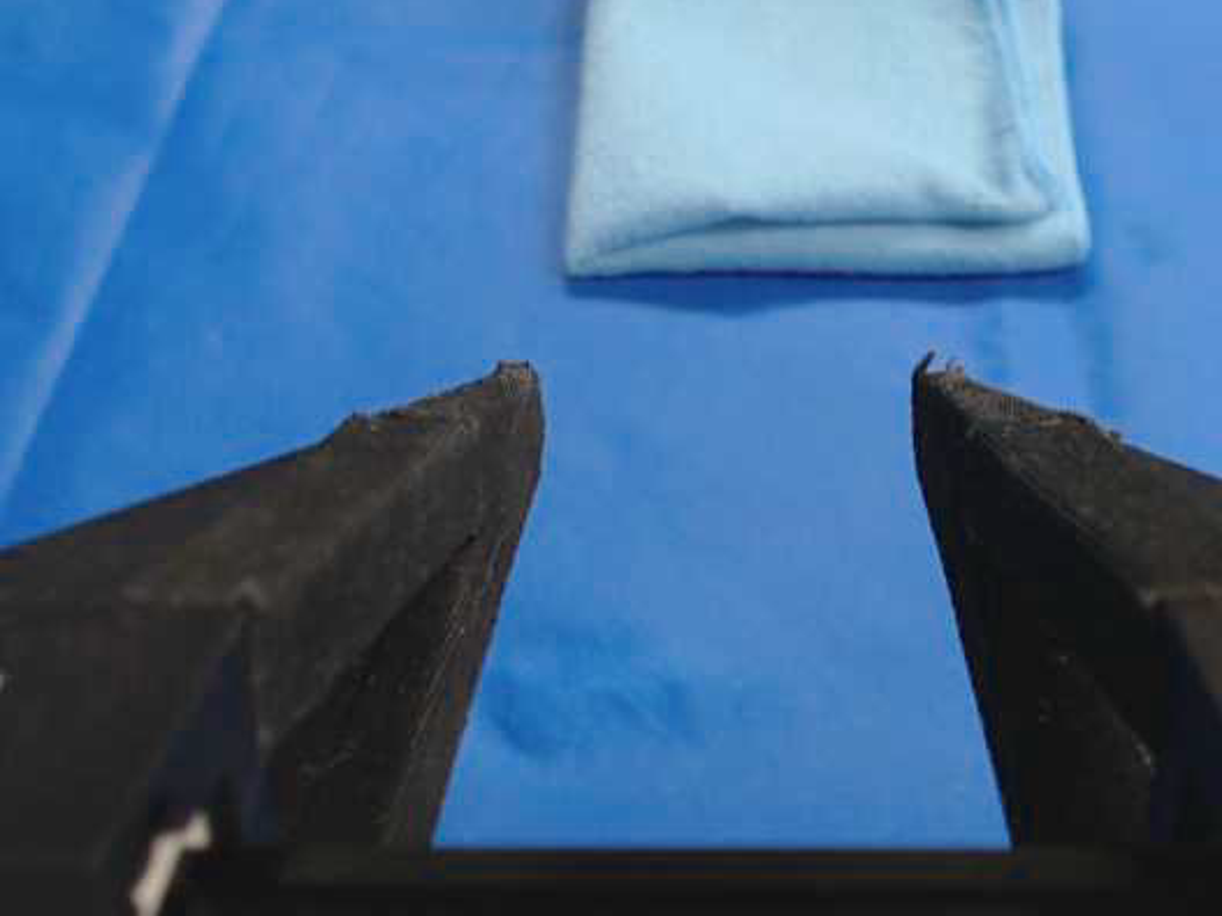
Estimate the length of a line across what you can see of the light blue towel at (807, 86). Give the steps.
Real span ~ 14.5 cm
Edge pixels: (583, 86), (1063, 86)
Span in pixels = 1063 - 583 = 480 px
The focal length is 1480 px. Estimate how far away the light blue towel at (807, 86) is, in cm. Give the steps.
Depth = focal length * real span / span in pixels = 1480 * 14.5 / 480 = 44.7 cm
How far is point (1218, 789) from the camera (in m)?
0.09
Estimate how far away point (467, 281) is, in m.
0.41
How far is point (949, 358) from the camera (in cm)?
39.1
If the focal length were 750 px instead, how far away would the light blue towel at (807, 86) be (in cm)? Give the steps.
Depth = focal length * real span / span in pixels = 750 * 14.5 / 480 = 22.7 cm
